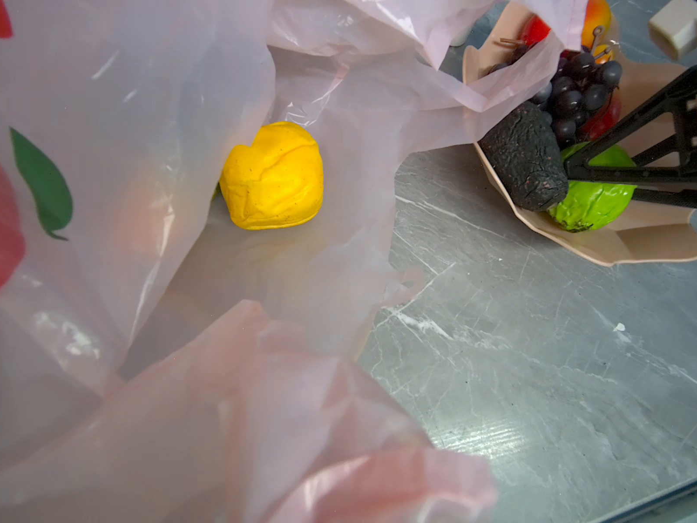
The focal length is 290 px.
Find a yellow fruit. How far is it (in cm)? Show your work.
Location: (273, 173)
Endpoints: (222, 190), (322, 164)
Size in the image = √((322 - 222)² + (190 - 164)²) = 103 px
Physical size ≈ 7.2 cm
Distance = focal length · physical size / size in the image = 290 · 7.2 / 103 = 20.3 cm
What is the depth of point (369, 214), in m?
0.26
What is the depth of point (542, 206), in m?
0.24
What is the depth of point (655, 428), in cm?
25.8
